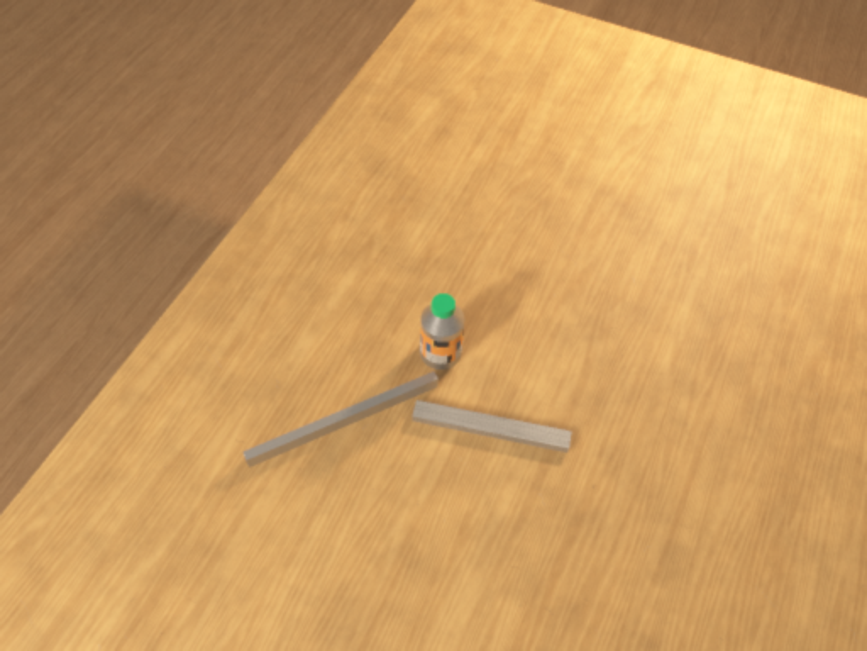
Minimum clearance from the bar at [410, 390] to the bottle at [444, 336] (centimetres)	1.6 cm
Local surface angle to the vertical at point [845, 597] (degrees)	90°
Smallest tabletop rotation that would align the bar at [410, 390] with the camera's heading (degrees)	61°
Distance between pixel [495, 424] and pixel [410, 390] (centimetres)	11.5 cm
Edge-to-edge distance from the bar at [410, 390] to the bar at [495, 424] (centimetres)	1.2 cm
